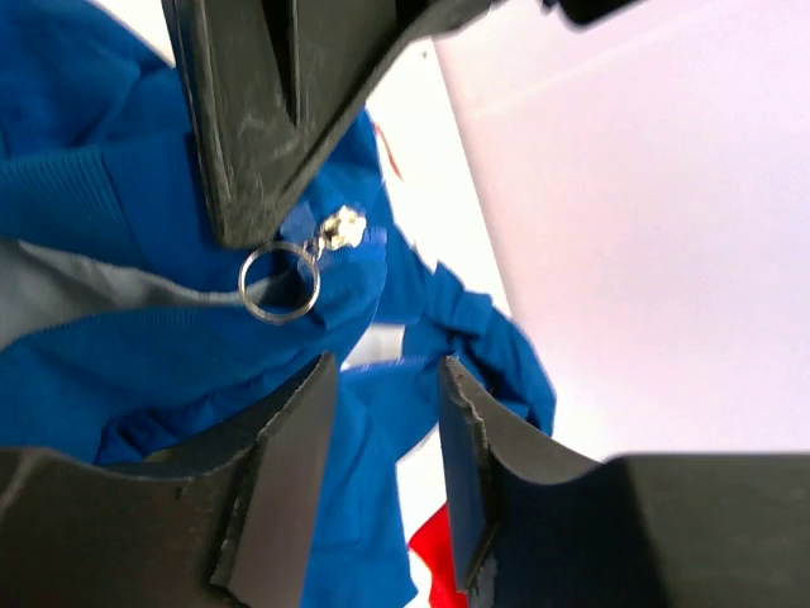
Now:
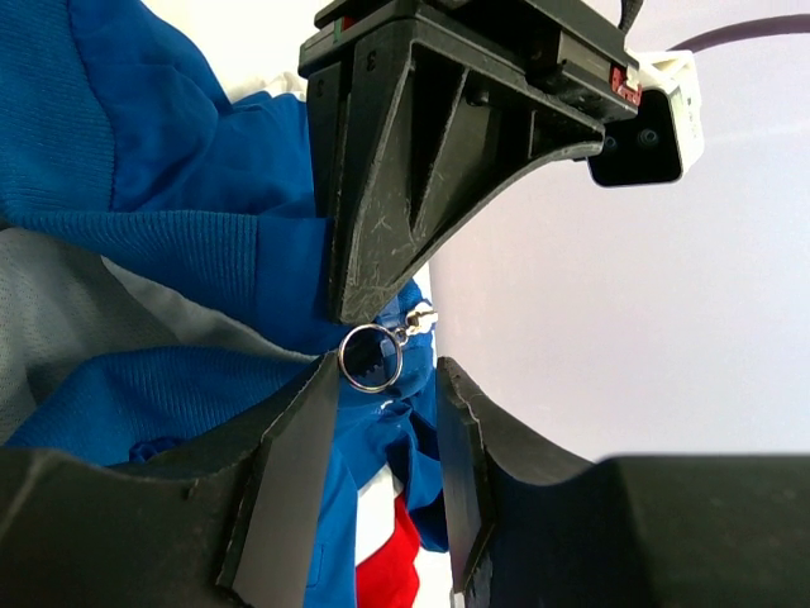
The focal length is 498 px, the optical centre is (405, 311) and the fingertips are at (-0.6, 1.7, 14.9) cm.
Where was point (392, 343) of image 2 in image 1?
[307, 263]
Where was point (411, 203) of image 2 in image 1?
[284, 89]
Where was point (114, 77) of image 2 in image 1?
out of view
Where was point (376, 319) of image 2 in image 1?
[281, 237]
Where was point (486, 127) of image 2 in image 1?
out of view
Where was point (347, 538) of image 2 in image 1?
[388, 493]
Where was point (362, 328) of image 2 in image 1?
[268, 251]
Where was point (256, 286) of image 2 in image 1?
[130, 226]
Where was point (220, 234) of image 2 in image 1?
[65, 176]
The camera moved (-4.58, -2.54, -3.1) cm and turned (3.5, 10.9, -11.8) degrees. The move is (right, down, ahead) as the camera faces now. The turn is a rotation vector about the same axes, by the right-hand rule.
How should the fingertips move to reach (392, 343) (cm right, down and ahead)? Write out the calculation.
Same point in image 1: (307, 263)
Lens distortion: small
With the camera's turn undone = (307, 263) rotated by (-3.5, -10.9, 11.8) degrees = (215, 262)
Parallax in x = 215 − 392 = -177 px
Pixels from centre = 215 − 405 = -190 px
Depth = (focal length × move right − pixels from centre × move ahead) ÷ parallax = (498 × (-4.58) − (-190) × (-3.1)) ÷ (-177) = (-2280.84 − 589) ÷ (-177) = -2869.84 ÷ (-177) = 16.2 cm
Right of the camera = (x − centre x) × depth ÷ focal length = (392 − 405) × 16.2 ÷ 498 = -0.4 cm
Down from the camera = (y − centre y) × depth ÷ focal length = (343 − 311) × 16.2 ÷ 498 = 1.0 cm
From the fingertips = (right, down, depth) − fingertips = (-0.4, 1.0, 16.2) − (-0.6, 1.7, 14.9) = (0.2, -0.7, 1.3) cm
Between the fingers? maybe
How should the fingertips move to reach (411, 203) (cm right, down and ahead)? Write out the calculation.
Same point in image 1: (284, 89)
Lens distortion: small
With the camera's turn undone = (284, 89) rotated by (-3.5, -10.9, 11.8) degrees = (231, 83)
Parallax in x = 231 − 411 = -180 px
Pixels from centre = 231 − 405 = -174 px
Depth = (focal length × move right − pixels from centre × move ahead) ÷ parallax = (498 × (-4.58) − (-174) × (-3.1)) ÷ (-180) = (-2280.84 − 539.4) ÷ (-180) = -2820.24 ÷ (-180) = 15.7 cm
Right of the camera = (x − centre x) × depth ÷ focal length = (411 − 405) × 15.7 ÷ 498 = 0.2 cm
Down from the camera = (y − centre y) × depth ÷ focal length = (203 − 311) × 15.7 ÷ 498 = -3.4 cm
From the fingertips = (right, down, depth) − fingertips = (0.2, -3.4, 15.7) − (-0.6, 1.7, 14.9) = (0.8, -5.1, 0.8) cm
Between the fingers? no
